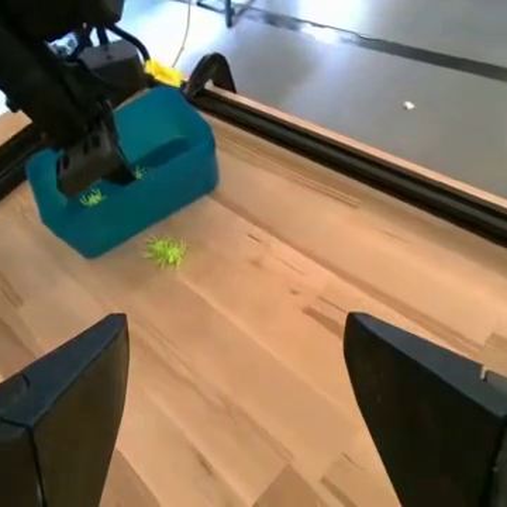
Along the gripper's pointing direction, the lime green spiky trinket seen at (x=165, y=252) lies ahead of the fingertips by 328 mm.
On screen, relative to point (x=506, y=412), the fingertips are higher.
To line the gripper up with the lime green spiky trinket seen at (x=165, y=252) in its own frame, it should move 46 mm left and 103 mm down.
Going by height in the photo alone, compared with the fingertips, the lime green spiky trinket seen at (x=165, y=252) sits higher.
